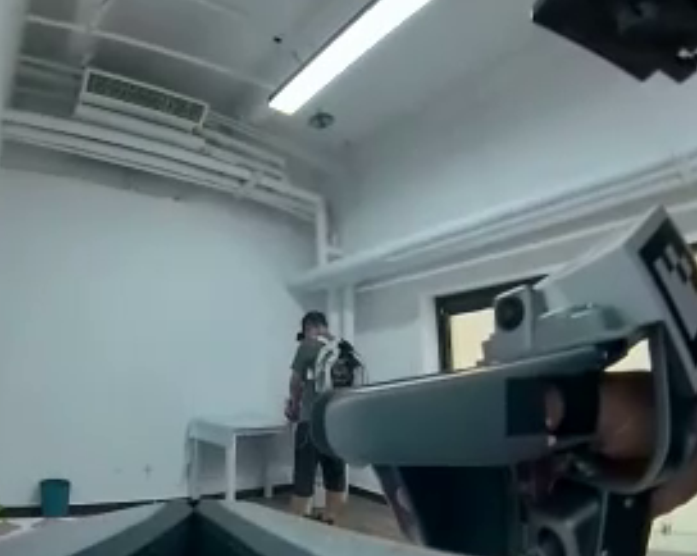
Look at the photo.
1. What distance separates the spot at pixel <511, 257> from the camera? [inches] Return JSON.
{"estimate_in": 123.5}
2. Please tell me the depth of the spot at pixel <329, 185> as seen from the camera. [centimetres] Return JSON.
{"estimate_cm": 423.6}
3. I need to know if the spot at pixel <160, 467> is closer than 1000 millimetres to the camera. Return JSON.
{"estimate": false}
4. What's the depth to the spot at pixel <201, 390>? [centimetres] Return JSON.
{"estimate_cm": 292.2}
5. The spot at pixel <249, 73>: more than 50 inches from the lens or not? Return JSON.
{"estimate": true}
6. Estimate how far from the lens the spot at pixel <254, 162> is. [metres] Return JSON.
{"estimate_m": 3.279}
